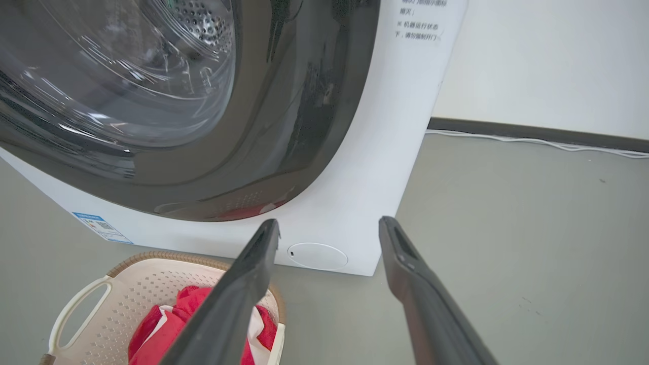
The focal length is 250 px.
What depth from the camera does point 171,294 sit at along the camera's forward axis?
1.390ft

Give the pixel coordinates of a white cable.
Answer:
(536, 141)

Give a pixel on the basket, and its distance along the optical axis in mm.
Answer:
(151, 288), 404 mm

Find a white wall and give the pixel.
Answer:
[557, 61]
